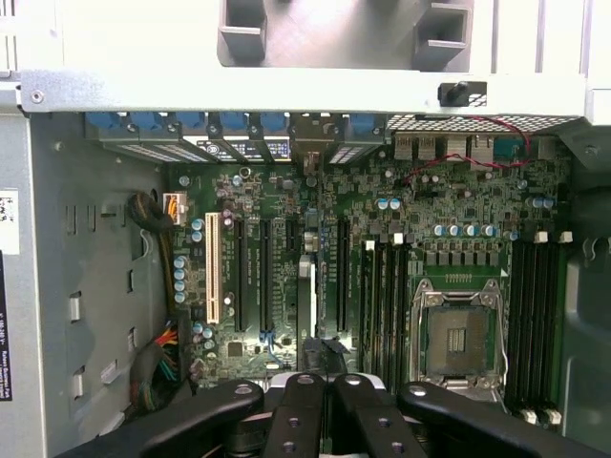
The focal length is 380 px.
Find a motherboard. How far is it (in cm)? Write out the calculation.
Pixel: (378, 255)
Endpoints: (175, 270), (547, 268)
Size in the image = sqrt((547 - 175)^2 + (270 - 268)^2) = 372 px
Physical size ≈ 29.9 cm
Distance = focal length * physical size / size in the image = 380 * 29.9 / 372 = 30.5 cm
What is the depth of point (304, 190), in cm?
29.9
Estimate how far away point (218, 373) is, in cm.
30.7
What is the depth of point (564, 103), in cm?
14.9
